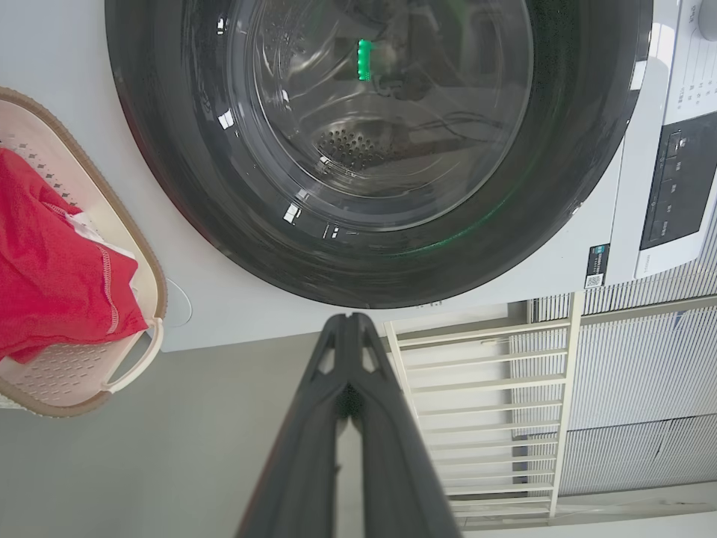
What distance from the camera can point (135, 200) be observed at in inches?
16.59

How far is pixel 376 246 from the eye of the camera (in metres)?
0.413

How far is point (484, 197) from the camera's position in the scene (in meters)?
0.377

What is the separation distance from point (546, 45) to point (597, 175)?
12.7 centimetres

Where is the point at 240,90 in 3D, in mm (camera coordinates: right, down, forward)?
(-119, -180, 359)

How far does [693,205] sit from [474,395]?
1593 mm

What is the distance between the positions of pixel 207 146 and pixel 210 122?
23mm

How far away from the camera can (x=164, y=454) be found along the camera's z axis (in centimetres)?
56.1

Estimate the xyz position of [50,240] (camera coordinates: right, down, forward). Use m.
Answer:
(-0.282, -0.026, 0.324)

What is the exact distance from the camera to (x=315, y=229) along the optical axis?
0.410 m

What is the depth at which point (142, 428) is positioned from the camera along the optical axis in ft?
1.739

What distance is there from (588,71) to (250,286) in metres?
0.429

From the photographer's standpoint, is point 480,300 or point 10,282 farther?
point 480,300

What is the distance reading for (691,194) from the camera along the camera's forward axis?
391mm

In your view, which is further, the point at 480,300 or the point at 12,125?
the point at 480,300

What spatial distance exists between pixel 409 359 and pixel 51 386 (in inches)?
60.87

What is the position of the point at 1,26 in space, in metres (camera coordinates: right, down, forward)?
(-0.343, -0.233, 0.319)

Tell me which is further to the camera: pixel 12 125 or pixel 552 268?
pixel 552 268

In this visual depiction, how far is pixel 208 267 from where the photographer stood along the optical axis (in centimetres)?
46.9

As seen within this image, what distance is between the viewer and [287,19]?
0.330m

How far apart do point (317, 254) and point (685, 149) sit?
40.4 centimetres
